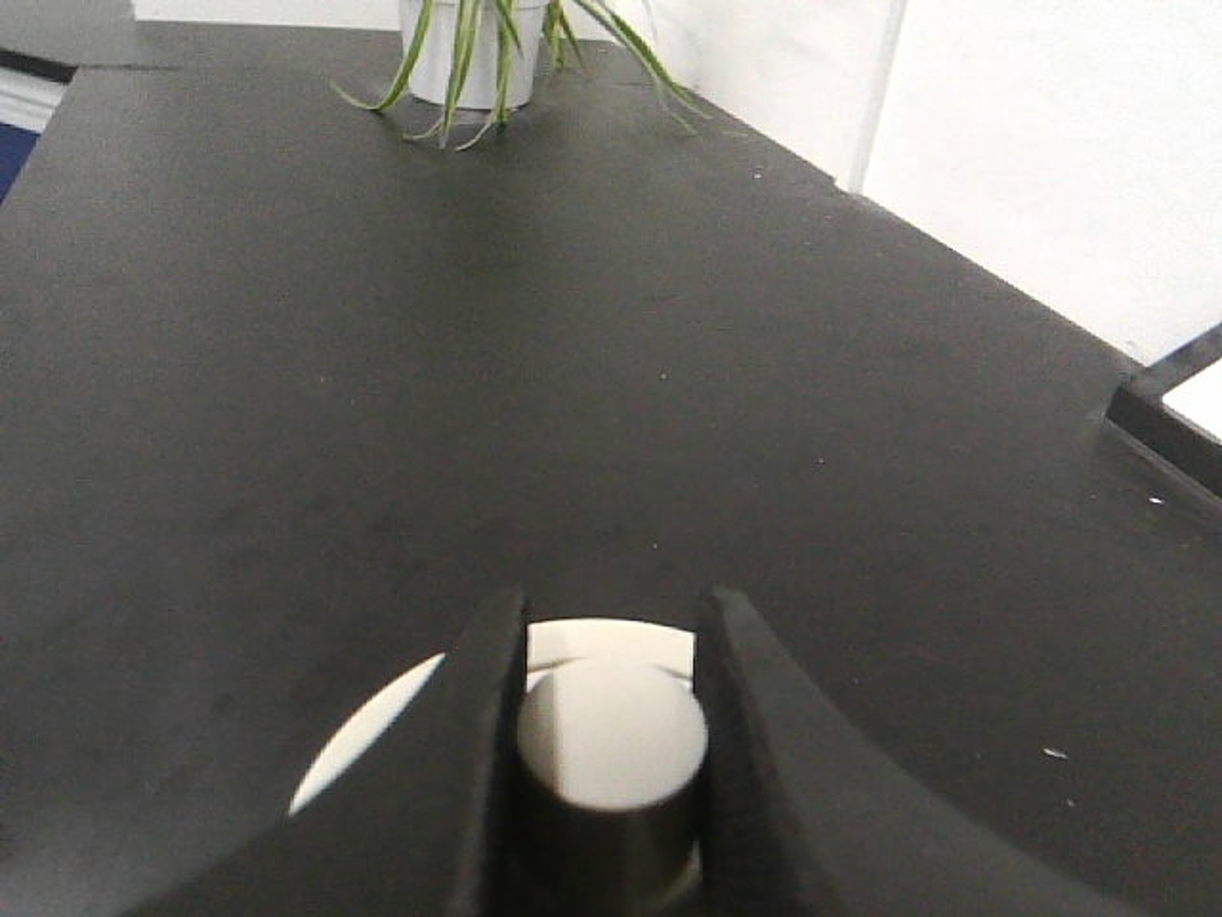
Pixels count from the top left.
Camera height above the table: 26.8 centimetres.
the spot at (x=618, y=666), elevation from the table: 18.3 centimetres.
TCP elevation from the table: 17.9 centimetres.
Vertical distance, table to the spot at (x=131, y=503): 0.0 centimetres.
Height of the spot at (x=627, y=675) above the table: 18.3 centimetres.
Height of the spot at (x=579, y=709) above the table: 18.3 centimetres.
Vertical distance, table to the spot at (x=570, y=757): 18.3 centimetres.
